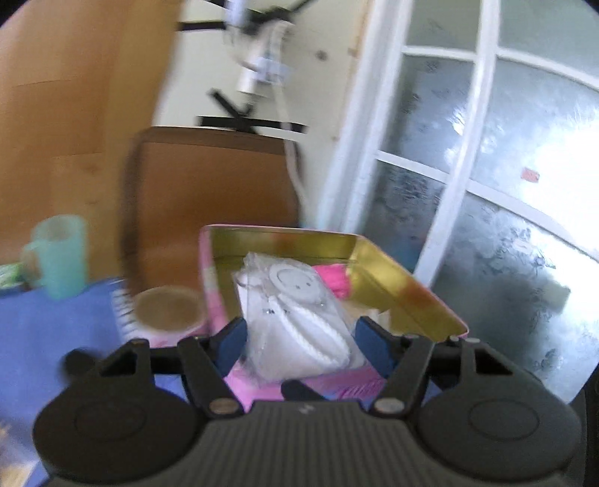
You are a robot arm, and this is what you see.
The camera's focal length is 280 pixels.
1. Is it the spot at <283, 133> or the spot at <176, 55> that's closer to the camera?
(1) the spot at <283, 133>
(2) the spot at <176, 55>
2
2. What distance separates the spot at <470, 90> from the camera?
(1) 81.8 cm
(2) 27.7 cm
(3) 57.0 cm
(4) 39.8 cm
4
3. Which is closer to where the photo was taken from, the spot at <93, 319> or the spot at <102, 175>?
(1) the spot at <102, 175>
(2) the spot at <93, 319>
2
4. Tell me the distance from the camera to the spot at <132, 277>.
(1) 162.6 cm
(2) 18.0 cm
(3) 78.1 cm
(4) 37.5 cm
4
